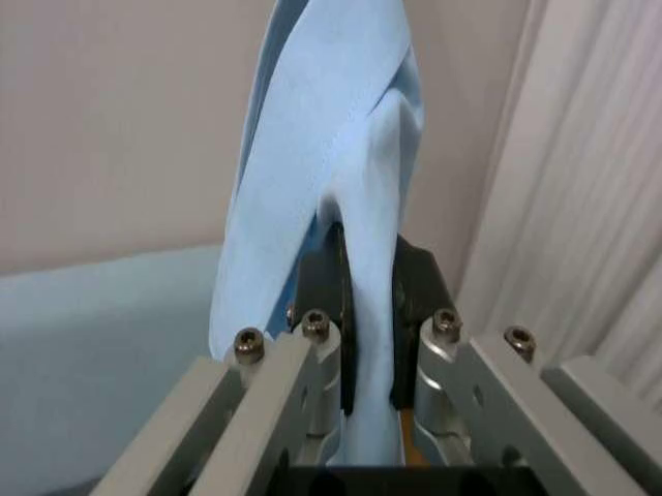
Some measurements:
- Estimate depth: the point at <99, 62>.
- 0.545 m
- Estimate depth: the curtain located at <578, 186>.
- 0.591 m
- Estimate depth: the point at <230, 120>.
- 0.638 m
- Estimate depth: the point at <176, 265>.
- 0.701 m
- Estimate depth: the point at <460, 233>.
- 0.922 m
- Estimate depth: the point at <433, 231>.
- 0.899 m
